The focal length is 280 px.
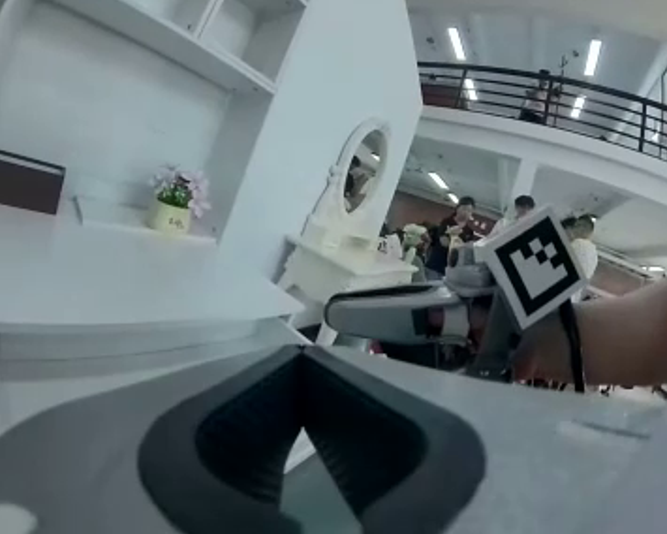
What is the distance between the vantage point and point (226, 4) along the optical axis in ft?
2.097

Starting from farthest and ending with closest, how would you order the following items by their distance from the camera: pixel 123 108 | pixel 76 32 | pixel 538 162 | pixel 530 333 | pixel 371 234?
pixel 538 162, pixel 371 234, pixel 123 108, pixel 76 32, pixel 530 333

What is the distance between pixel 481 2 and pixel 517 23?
88.7cm

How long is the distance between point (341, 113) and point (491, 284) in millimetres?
1407

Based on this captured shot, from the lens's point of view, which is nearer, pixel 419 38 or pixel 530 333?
pixel 530 333

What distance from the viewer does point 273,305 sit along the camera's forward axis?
0.627 meters

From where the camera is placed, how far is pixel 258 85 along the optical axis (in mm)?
685

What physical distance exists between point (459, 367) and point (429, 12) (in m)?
5.659

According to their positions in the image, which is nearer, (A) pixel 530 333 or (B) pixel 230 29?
(A) pixel 530 333

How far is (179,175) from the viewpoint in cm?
63.4

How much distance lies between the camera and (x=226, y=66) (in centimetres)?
59.7

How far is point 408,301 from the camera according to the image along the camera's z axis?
210mm

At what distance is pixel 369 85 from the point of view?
144.2 cm

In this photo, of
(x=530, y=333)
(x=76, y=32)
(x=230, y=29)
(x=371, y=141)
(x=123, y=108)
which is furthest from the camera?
(x=371, y=141)

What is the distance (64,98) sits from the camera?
453 millimetres

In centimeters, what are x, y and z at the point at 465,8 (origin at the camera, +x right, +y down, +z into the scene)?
(228.1, -392.0, 320.3)

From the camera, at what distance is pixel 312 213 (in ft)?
4.999

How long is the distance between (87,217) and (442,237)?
274.3cm

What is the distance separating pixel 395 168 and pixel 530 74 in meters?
3.077

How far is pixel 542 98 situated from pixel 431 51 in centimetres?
241.0

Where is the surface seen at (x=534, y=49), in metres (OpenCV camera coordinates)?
(3.905, -3.710, 3.778)

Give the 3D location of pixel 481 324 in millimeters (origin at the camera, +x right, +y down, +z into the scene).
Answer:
(110, 45, 207)

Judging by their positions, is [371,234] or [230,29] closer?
[230,29]
